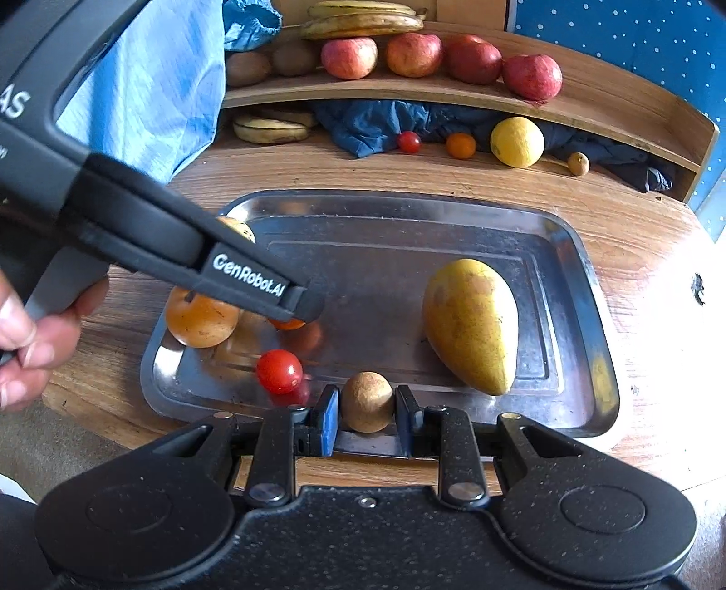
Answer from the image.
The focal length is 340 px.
Input: how far away is the tomato at pixel (279,371) from the camera in this shot
A: 16.9 cm
B: 25.0 cm
Output: A
Input: Camera distance of the mango at pixel (472,325)?
A: 15.4 cm
B: 7.3 cm
Output: A
Input: What is the depth value of the shelf apples at pixel (350,57)?
A: 13.3 cm
B: 58.2 cm
C: 121.7 cm
D: 27.9 cm
Output: D
Input: How far into the scene is the spot at pixel (620,387), counting from the camera?
A: 8.5 cm
B: 15.7 cm
Output: B
Input: Where along the depth axis is the lemon at pixel (516,142), counting from the camera?
A: 13.2 cm
B: 28.1 cm
Output: B
Input: Along the viewing direction, how far away is the spot at pixel (229,63)?
A: 59.9 cm
B: 30.3 cm
C: 15.3 cm
Output: B
Input: distance from camera to the spot at pixel (199,115)?
A: 8.4 cm
B: 31.3 cm
C: 16.2 cm
D: 4.4 cm
Output: B
Input: Given the spot at pixel (517,385) and the spot at pixel (623,180), return the one farther from the camera.
A: the spot at pixel (517,385)
B: the spot at pixel (623,180)
Output: B
